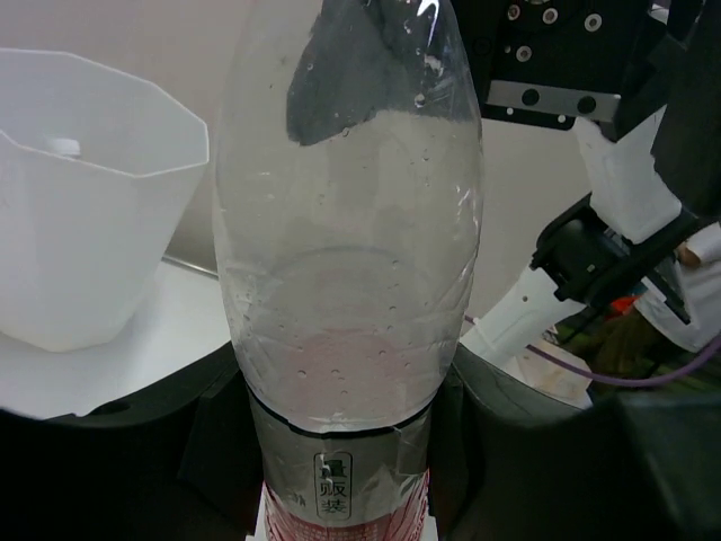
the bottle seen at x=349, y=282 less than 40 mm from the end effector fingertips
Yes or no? No.
